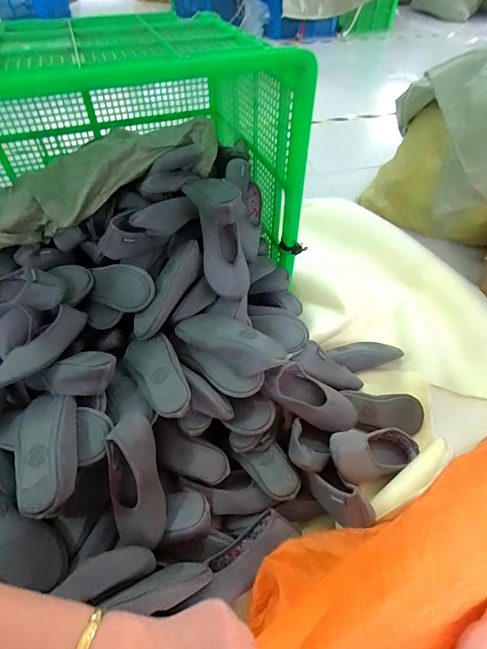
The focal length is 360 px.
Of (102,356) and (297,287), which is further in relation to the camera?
(297,287)

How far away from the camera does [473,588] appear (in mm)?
329

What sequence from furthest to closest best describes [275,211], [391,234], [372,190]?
[372,190], [391,234], [275,211]

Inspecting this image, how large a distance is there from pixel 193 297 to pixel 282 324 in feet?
0.68

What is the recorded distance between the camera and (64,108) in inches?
37.84

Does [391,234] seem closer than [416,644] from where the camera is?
No

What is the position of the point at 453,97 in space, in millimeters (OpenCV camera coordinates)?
(593, -643, 1019)

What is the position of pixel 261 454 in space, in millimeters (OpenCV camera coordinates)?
(36, 256, 713)

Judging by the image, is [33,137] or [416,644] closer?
[416,644]

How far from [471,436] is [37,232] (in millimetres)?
1079

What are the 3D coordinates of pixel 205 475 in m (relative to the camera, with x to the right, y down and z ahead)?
(-0.073, 0.292, 0.697)

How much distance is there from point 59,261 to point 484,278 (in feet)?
3.86

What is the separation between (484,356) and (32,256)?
1103 mm

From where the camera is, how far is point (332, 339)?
103.8 centimetres

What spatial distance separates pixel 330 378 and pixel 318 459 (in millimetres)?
186

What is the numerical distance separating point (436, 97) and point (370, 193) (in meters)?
0.39

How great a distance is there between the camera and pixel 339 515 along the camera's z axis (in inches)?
24.59

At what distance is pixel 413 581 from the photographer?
332mm

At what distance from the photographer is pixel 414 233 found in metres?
1.36

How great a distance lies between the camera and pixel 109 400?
0.69m

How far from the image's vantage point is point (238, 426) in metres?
0.71

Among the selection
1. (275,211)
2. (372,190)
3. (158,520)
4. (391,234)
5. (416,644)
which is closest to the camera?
(416,644)

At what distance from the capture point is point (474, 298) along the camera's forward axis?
38.87 inches
